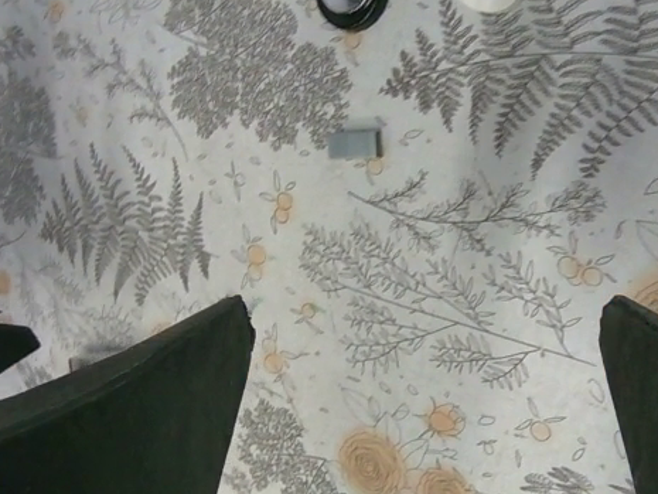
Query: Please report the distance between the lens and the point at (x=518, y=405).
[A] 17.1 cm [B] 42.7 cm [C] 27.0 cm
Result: [C]
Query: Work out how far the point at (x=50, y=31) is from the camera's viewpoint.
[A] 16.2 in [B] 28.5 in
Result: [A]
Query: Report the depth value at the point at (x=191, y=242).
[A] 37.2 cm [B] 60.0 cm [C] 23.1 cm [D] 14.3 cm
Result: [A]
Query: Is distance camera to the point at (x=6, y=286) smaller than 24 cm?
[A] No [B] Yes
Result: [A]
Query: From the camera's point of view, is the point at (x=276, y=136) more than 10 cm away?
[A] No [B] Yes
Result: [B]
